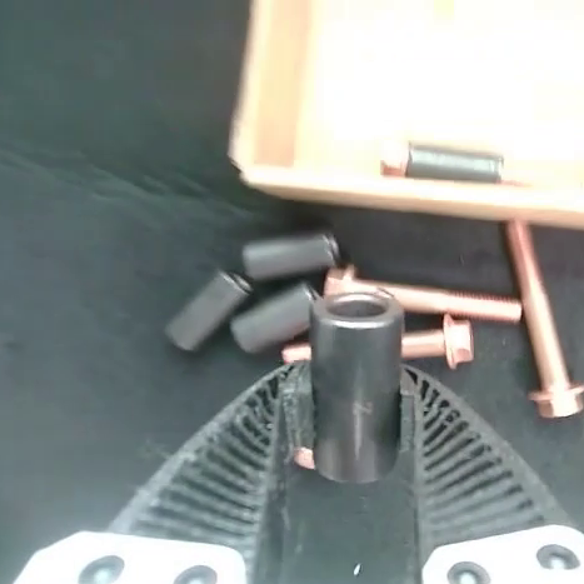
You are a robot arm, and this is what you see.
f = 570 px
To pick up the dark cylindrical metal sleeve at pixel (355, 328), how wide is it across, in millimetres? No need to be exact. Digits only. -> 18
Give me the depth of the dark cylindrical metal sleeve at pixel (355, 328). In millimetres, please. No need to be exact. Digits only. -> 111
How much does the dark cylindrical metal sleeve at pixel (355, 328) measure along its longest side, in millimetres? No need to be exact. Digits only. -> 41
